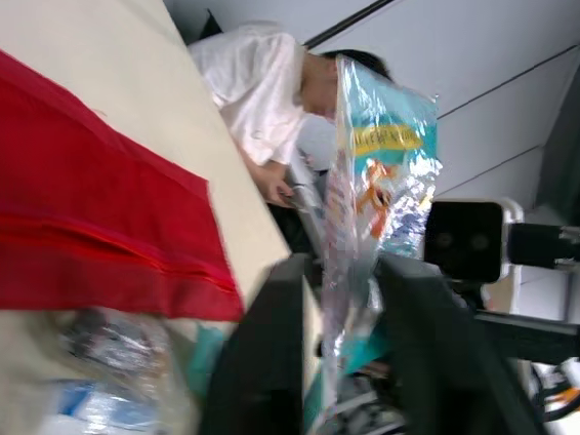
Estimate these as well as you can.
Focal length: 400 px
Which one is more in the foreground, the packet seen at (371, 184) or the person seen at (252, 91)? packet
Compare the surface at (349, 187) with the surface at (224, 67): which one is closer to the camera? surface at (349, 187)
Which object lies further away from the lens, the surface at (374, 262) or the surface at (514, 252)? surface at (514, 252)
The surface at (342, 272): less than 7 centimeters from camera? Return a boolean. false
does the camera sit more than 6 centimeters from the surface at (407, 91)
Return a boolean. true
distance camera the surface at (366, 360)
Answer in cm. 11.4
